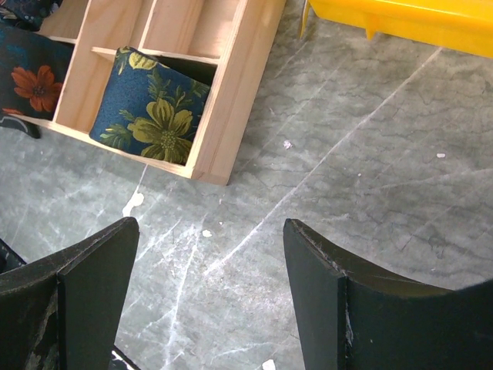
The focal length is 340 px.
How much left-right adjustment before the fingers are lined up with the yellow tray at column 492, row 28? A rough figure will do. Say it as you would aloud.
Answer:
right: thirteen centimetres
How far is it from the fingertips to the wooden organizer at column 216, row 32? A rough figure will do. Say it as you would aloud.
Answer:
twenty centimetres
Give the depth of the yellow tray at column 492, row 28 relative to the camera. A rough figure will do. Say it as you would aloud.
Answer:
fifteen centimetres
